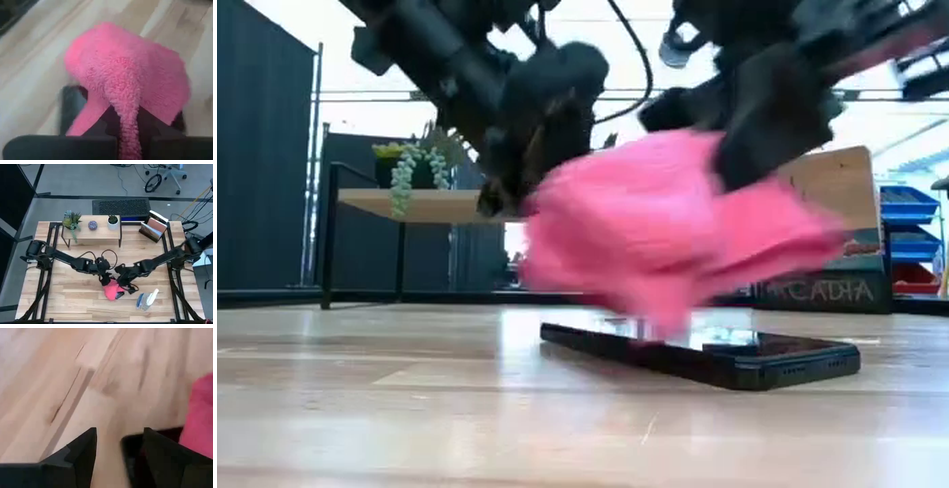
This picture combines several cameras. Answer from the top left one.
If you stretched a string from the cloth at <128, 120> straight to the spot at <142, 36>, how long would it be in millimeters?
183 millimetres
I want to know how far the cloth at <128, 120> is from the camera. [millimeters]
76 millimetres
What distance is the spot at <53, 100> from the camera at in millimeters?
192 millimetres
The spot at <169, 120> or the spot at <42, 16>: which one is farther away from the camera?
The spot at <42, 16>
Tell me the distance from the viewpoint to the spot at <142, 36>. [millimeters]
228 millimetres
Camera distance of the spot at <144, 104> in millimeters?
99 millimetres
